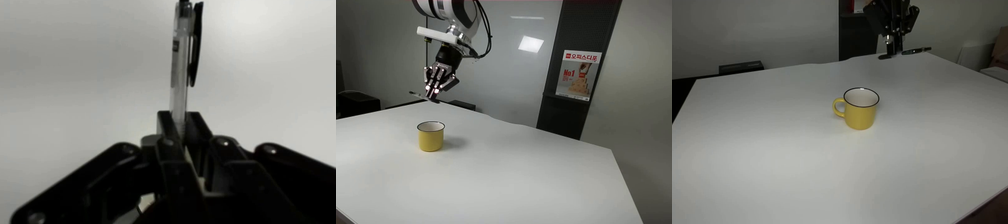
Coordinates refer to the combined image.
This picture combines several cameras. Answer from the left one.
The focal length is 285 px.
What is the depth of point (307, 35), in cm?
42.4
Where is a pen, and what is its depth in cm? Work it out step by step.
Pixel: (179, 58)
Endpoints: (172, 59), (198, 61)
Size in the image = sqrt((198 - 172)**2 + (61 - 59)**2) = 26 px
Physical size ~ 1.6 cm
Depth = focal length * physical size / size in the image = 285 * 1.6 / 26 = 17.5 cm
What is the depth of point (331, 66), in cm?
42.3
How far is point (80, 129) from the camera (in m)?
0.366
